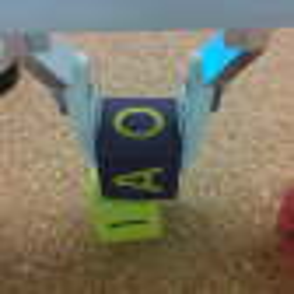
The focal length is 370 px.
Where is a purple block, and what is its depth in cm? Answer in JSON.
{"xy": [138, 148], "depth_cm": 17.1}
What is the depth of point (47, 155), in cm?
25.0
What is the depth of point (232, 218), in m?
0.208
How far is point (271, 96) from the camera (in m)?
0.277
